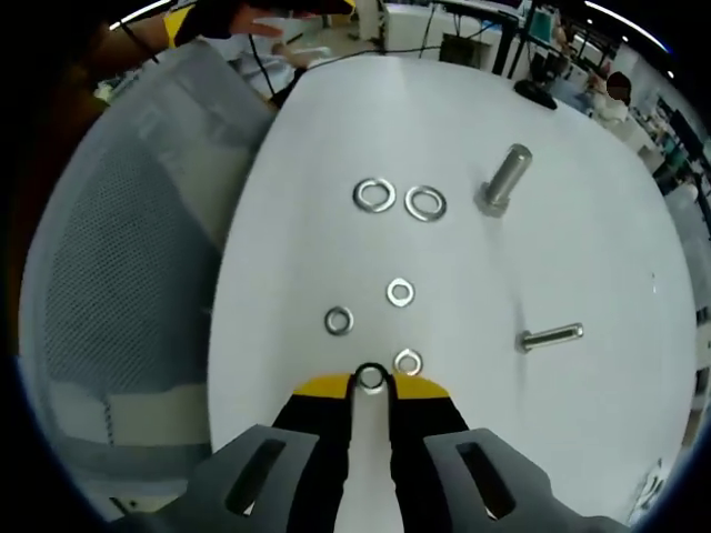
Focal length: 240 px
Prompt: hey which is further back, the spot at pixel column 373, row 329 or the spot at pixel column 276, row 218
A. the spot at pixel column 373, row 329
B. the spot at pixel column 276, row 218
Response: B. the spot at pixel column 276, row 218

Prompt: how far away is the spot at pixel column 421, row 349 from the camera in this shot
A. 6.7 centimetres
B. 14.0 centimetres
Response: B. 14.0 centimetres

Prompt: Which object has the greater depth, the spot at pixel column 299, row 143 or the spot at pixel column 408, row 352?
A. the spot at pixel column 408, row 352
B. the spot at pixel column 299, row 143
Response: B. the spot at pixel column 299, row 143

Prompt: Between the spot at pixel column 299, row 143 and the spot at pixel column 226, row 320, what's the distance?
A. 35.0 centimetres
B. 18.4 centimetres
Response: B. 18.4 centimetres

